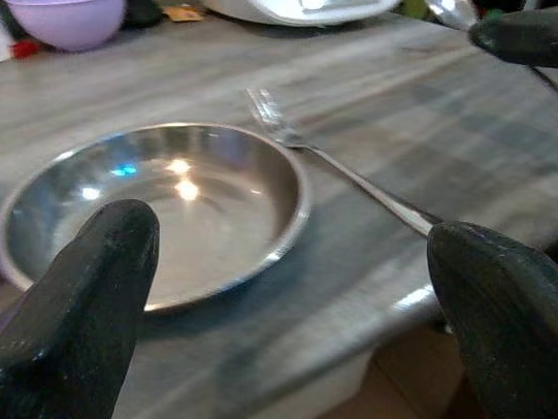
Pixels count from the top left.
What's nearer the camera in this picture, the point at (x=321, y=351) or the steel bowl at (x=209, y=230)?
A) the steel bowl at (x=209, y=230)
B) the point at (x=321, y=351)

B

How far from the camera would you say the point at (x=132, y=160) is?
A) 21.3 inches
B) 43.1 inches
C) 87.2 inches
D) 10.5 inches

D

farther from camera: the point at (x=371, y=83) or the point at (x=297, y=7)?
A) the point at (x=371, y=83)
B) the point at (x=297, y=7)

B

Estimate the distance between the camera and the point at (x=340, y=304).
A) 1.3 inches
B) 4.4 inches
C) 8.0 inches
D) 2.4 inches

C

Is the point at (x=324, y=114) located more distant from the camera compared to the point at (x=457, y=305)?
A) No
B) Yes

B

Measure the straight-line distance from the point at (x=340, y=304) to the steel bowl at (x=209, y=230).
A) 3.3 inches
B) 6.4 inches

A

